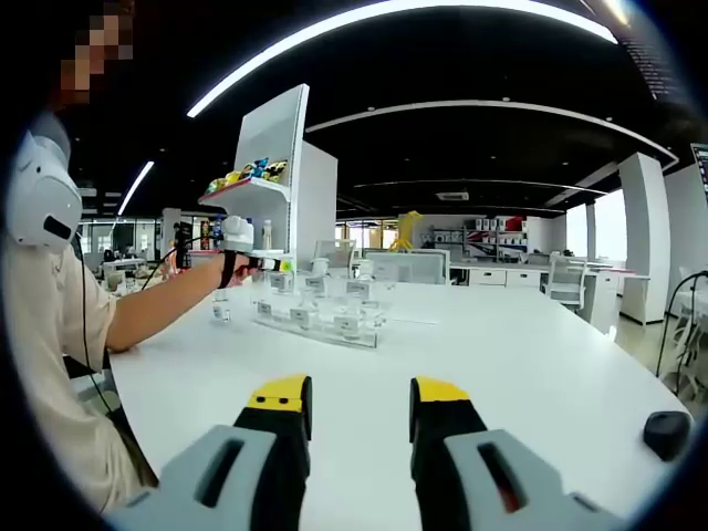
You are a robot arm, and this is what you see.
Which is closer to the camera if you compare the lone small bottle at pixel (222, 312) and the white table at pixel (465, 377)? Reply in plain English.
Checking the lone small bottle at pixel (222, 312) against the white table at pixel (465, 377), the one with less depth is the white table.
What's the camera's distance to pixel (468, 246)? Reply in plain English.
The estimated depth of pixel (468, 246) from the camera is 503.6 cm.
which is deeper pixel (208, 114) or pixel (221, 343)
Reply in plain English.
Comparing how far pixel (208, 114) and pixel (221, 343) are from the camera, the farther is pixel (208, 114).
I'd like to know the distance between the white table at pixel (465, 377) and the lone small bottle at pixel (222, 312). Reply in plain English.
The white table at pixel (465, 377) and the lone small bottle at pixel (222, 312) sit about 54.5 cm from each other.
